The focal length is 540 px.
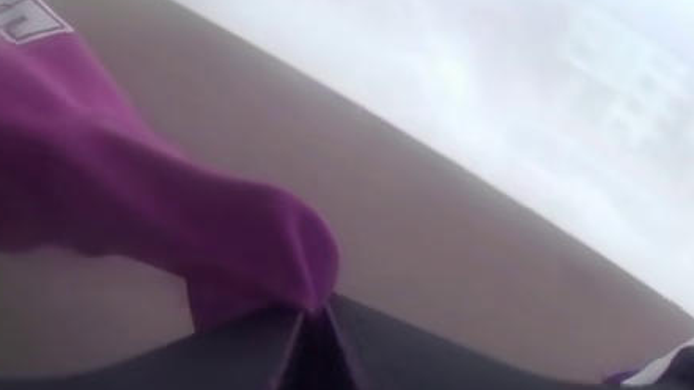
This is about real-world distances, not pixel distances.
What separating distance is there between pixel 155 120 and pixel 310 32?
0.29 metres

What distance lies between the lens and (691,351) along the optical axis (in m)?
0.32

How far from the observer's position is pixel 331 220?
1.474ft

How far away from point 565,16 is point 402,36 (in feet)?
0.67

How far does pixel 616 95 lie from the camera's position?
50.9cm

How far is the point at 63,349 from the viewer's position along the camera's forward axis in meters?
0.33

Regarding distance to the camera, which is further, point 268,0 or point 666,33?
point 268,0

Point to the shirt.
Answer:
(84, 151)

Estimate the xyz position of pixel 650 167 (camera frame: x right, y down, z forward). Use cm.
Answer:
(33.9, -2.6, 53.5)

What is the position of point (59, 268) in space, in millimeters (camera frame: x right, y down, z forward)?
(-220, 59, 371)

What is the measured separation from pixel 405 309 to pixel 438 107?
0.33 metres

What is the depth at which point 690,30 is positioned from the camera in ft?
1.38

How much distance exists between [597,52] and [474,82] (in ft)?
0.51

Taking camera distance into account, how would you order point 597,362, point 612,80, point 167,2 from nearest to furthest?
point 597,362, point 612,80, point 167,2

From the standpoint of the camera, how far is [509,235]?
0.48 meters

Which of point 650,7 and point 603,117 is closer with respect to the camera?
point 650,7

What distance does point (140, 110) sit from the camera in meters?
0.49

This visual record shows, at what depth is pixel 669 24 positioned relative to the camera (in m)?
0.43
